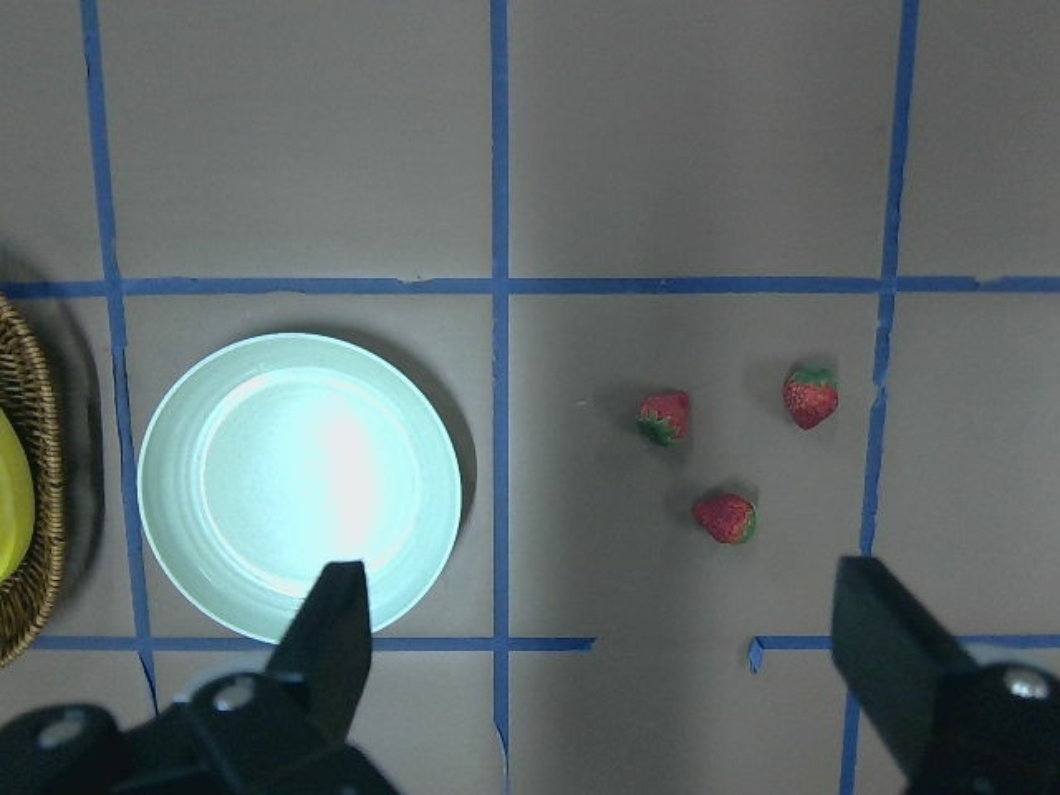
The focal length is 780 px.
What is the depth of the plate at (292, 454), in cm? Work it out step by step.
Real size ≈ 19.6 cm
Edges: (139, 503), (458, 467)
Size in pixels = sqrt((458 - 139)^2 + (503 - 467)^2) = 321 px
Distance = focal length * real size / size in pixels = 780 * 19.6 / 321 = 47.6 cm
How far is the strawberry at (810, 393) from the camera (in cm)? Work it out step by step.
Real size ≈ 3.5 cm
Edges: (810, 370), (810, 428)
Size in pixels = 428 - 370 = 58 px
Distance = focal length * real size / size in pixels = 780 * 3.5 / 58 = 47.1 cm
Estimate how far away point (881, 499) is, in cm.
49.8
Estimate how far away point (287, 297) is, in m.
0.473
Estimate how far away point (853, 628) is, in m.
0.137
